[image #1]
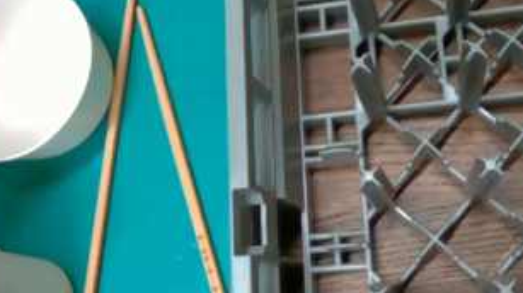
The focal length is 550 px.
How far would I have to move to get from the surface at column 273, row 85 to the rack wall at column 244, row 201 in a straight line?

Approx. 2.9 inches

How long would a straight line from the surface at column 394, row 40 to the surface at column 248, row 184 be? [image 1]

Approx. 5.9 inches

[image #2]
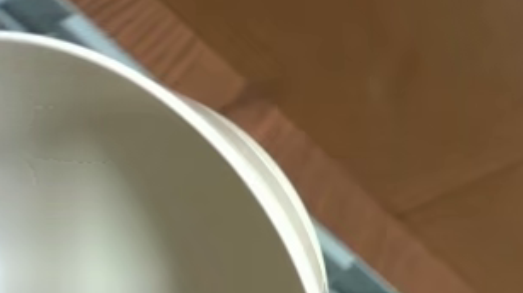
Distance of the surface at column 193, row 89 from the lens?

Approx. 15.4 inches

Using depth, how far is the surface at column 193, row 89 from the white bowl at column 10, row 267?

Approx. 9.7 inches

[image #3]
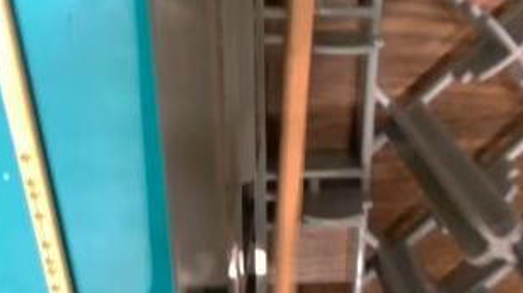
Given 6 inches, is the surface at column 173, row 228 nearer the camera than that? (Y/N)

Y

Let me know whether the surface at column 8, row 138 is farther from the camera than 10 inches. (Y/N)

N

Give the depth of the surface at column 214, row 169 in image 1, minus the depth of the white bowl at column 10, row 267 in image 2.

8.0 inches

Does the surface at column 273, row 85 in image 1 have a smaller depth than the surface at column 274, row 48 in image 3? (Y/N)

N

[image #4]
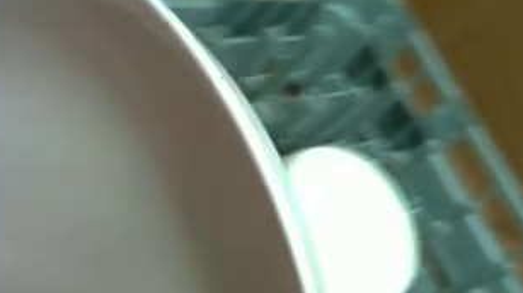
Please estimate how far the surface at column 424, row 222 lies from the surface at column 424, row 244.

Approx. 0.7 inches

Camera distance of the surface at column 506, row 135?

Approx. 22.5 inches

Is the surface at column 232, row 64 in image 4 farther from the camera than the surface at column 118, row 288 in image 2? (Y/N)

Y

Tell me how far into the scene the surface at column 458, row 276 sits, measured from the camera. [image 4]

Approx. 16.9 inches

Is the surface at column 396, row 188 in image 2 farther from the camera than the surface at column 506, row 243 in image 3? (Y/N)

Y

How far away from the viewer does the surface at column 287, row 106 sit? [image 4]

Approx. 17.4 inches

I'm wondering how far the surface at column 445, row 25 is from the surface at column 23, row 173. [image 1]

Approx. 11.8 inches

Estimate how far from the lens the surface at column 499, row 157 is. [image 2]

Approx. 15.1 inches

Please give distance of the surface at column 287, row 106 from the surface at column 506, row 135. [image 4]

Approx. 10.9 inches

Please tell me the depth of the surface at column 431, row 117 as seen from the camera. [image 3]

Approx. 6.1 inches

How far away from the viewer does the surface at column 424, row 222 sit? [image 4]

Approx. 17.3 inches

